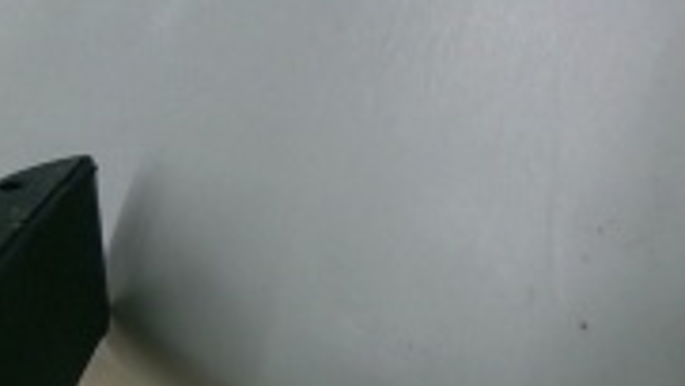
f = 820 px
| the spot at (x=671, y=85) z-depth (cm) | 9.3 |
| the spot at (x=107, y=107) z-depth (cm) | 11.1 |
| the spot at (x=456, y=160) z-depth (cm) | 9.7 |
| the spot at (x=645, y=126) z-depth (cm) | 9.3 |
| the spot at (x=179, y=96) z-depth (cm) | 10.8 |
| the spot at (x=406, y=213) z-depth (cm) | 9.3 |
